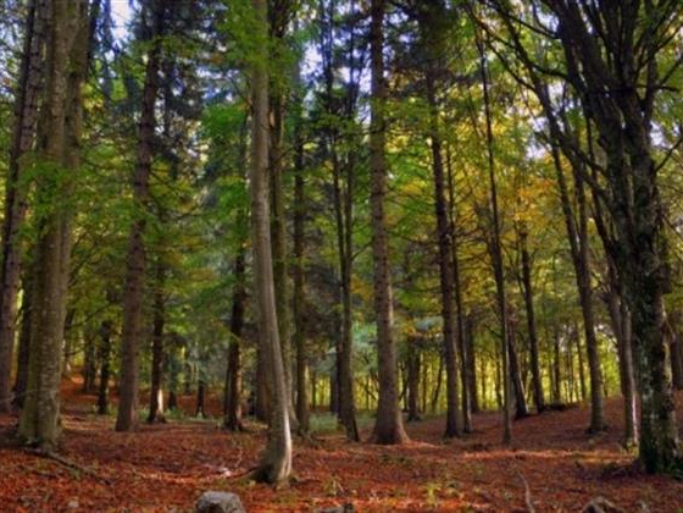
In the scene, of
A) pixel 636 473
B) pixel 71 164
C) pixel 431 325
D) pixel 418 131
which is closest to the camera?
pixel 71 164

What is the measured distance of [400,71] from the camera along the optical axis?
14864mm

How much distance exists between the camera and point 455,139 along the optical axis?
30.9 ft

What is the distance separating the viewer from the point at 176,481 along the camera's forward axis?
6.21 m

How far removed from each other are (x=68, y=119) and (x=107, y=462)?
4.23 m

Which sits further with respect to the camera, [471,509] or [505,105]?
[505,105]

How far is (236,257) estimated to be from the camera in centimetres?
1568

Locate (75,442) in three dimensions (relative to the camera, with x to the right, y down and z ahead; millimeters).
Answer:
(-3521, 2459, 7371)

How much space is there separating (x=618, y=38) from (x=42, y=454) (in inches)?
360

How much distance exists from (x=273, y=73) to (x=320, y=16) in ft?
20.3

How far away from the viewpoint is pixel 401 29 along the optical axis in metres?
13.5

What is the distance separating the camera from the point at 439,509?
5423 mm

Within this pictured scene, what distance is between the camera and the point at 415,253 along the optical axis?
22129 mm

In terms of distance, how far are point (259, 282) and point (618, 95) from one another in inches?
232

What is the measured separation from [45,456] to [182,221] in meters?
15.6

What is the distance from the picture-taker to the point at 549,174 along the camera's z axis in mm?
16894

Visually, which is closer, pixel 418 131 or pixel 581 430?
pixel 418 131

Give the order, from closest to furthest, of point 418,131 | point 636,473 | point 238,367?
point 636,473, point 418,131, point 238,367

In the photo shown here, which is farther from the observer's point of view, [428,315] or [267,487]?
[428,315]

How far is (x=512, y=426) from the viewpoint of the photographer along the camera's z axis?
735 inches

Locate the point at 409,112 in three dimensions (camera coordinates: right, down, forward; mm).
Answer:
(1010, -2160, 8772)

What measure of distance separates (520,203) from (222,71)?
426 inches

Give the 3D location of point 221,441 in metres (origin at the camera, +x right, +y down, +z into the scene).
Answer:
(-2.18, 3.35, 10.30)
